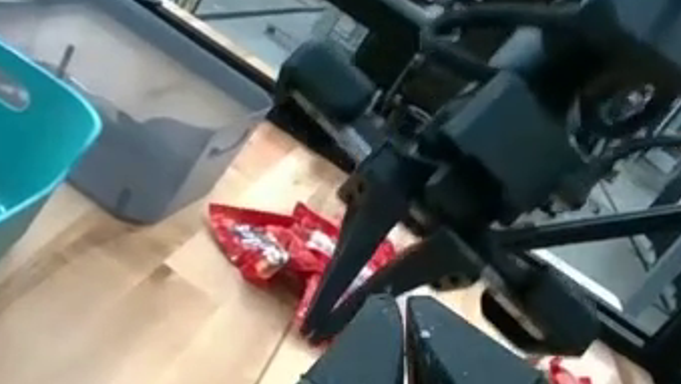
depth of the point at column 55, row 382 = 28.2 cm.
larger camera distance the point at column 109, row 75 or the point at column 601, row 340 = The point at column 601, row 340.
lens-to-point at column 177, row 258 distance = 40.7 cm.
